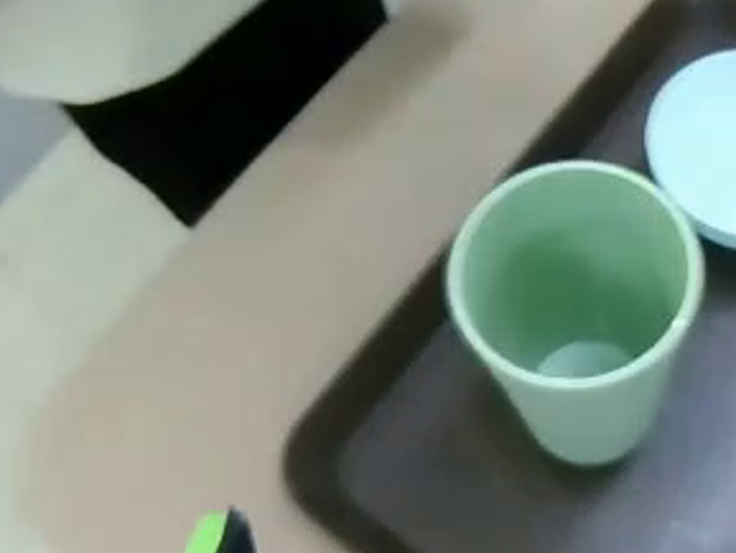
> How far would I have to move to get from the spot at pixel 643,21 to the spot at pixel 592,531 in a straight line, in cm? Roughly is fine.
Straight line: 29 cm.
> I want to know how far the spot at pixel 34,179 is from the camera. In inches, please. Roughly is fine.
Estimated at 70 in.
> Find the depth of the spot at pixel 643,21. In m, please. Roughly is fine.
I'd say 0.52 m.
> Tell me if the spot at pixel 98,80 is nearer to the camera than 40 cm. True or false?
False.
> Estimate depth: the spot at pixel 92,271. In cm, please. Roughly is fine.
166 cm.
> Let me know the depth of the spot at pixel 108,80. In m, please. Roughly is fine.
Maybe 0.66 m.
